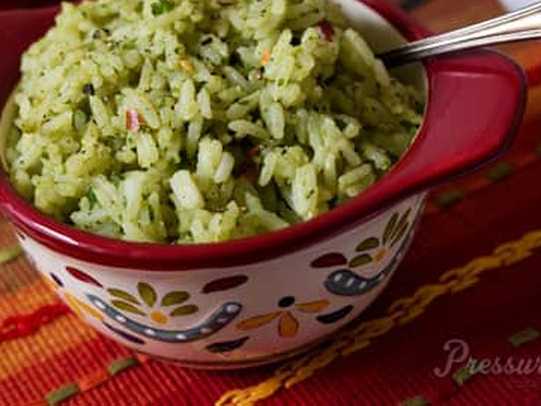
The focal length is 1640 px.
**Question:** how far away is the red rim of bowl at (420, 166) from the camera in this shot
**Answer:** 0.431 m.

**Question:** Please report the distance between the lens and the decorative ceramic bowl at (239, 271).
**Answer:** 0.427 m.

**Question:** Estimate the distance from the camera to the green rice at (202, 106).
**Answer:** 0.448 m.

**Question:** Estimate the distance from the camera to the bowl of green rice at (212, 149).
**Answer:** 0.442 m.

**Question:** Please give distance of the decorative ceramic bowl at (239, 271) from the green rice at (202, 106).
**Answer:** 0.048 m.

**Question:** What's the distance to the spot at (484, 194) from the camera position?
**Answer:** 0.535 m.

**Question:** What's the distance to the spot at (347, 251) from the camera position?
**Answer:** 0.440 m.

